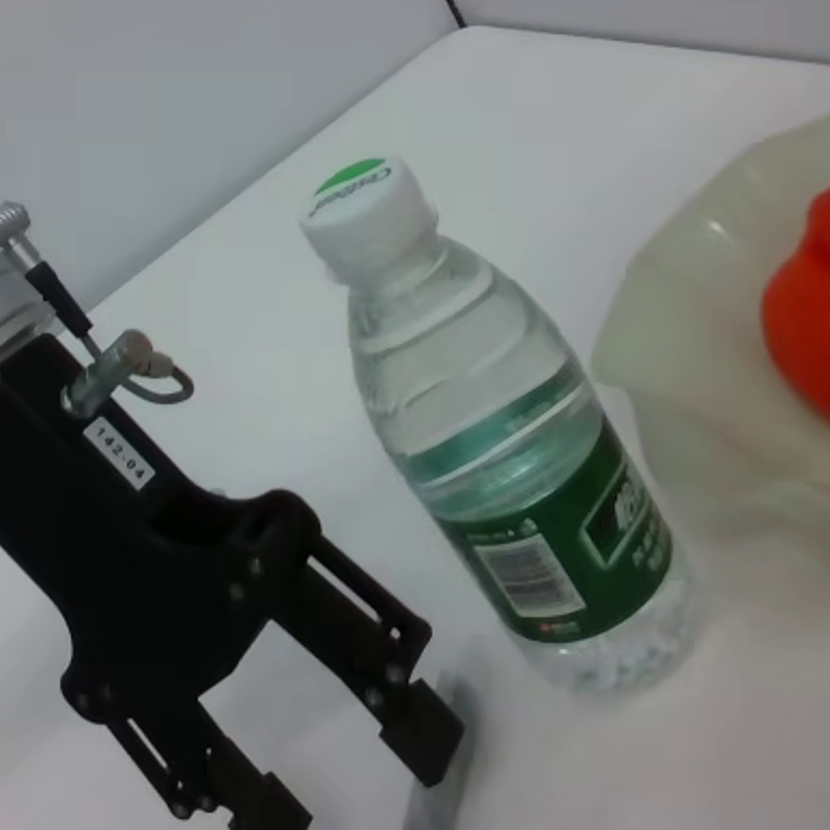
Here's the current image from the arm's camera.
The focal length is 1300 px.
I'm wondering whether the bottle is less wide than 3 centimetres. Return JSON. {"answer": false}
